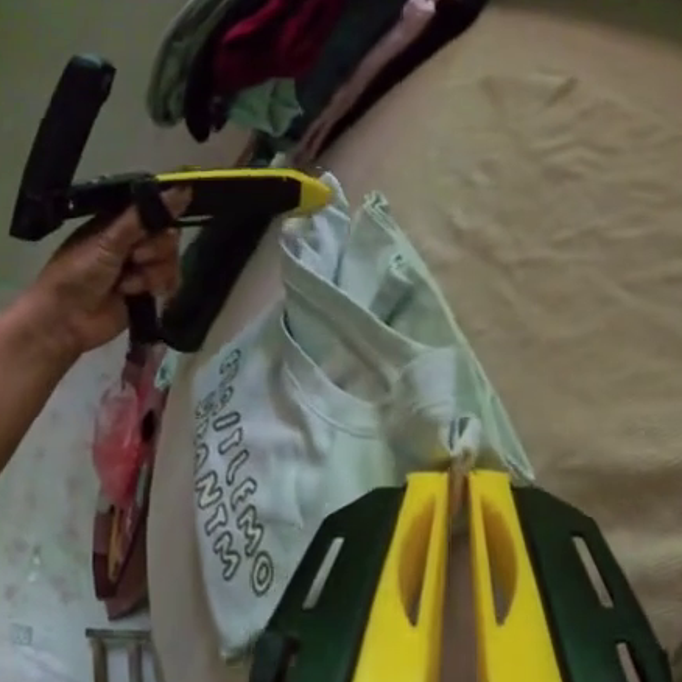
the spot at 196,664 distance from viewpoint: 38.2 centimetres
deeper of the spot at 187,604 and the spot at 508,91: the spot at 187,604
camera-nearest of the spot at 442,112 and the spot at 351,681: the spot at 351,681
